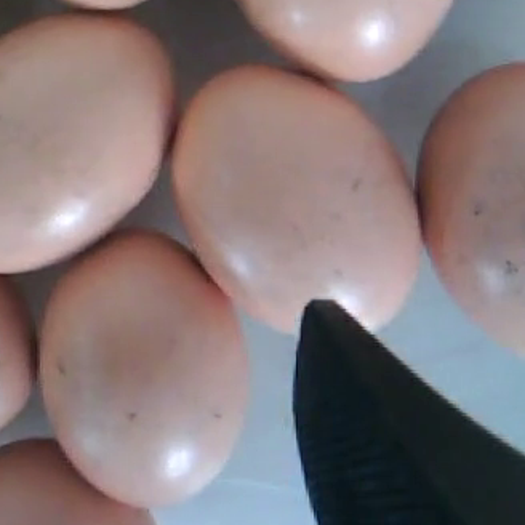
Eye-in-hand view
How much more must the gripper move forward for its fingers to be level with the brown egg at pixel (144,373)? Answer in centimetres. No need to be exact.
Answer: 2 centimetres in the pointing direction.
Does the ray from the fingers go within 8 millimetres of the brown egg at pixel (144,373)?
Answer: no
